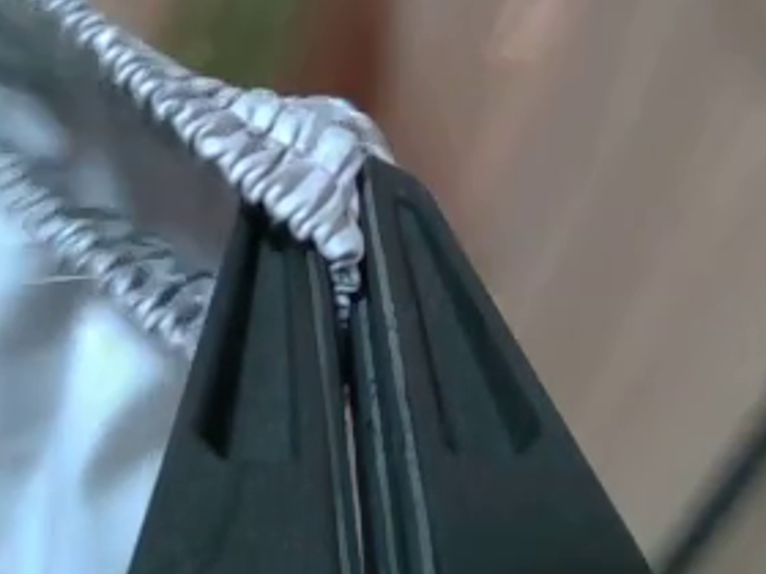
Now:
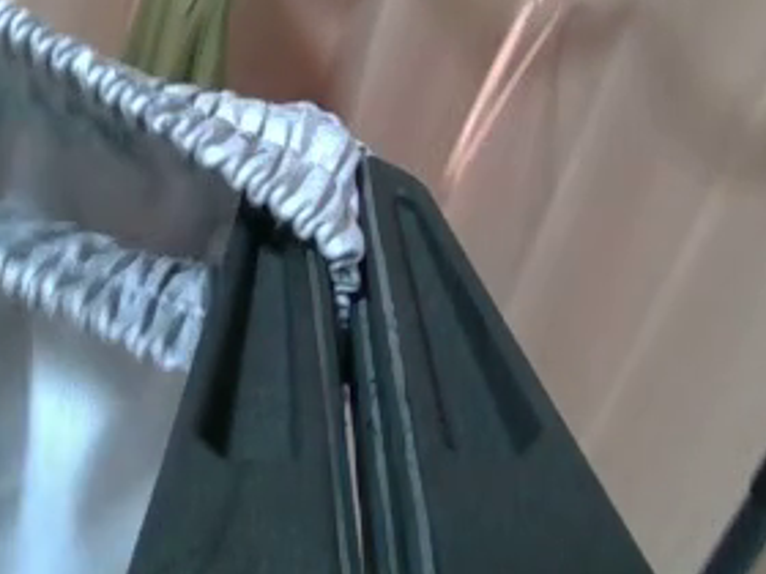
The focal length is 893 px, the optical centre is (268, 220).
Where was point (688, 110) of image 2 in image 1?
[743, 18]
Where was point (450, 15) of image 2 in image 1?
out of view
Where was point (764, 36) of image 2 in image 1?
out of view
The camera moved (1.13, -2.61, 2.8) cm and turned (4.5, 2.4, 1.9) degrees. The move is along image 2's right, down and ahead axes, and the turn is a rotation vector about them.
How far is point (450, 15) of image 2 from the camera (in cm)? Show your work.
Same point in image 1: out of view, so can't triangulate
Depth by eye ~ 62.8 cm
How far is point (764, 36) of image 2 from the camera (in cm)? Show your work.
Same point in image 1: out of view, so can't triangulate
Depth by eye ~ 55.2 cm
